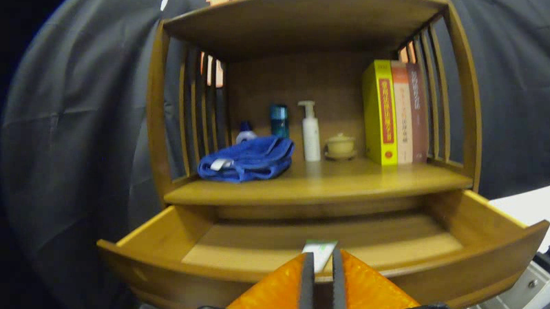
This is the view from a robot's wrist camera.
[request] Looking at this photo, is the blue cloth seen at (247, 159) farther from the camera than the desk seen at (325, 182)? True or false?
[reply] true
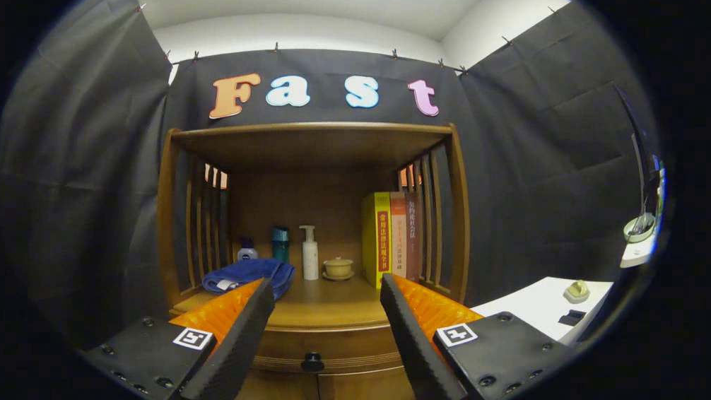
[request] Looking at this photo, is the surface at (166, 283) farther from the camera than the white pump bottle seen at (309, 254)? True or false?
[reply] false
